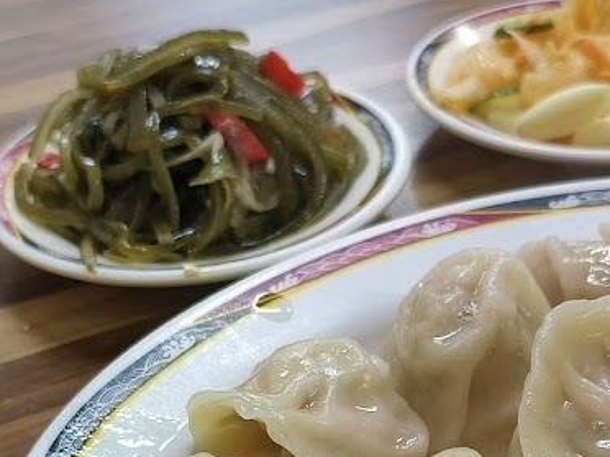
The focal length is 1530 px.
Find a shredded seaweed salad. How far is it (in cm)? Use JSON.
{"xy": [186, 151], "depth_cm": 44.1}
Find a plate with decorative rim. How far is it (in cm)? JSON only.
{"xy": [225, 267], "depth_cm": 41.3}
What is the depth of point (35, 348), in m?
0.414
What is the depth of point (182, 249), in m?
0.434
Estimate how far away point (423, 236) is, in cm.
40.4
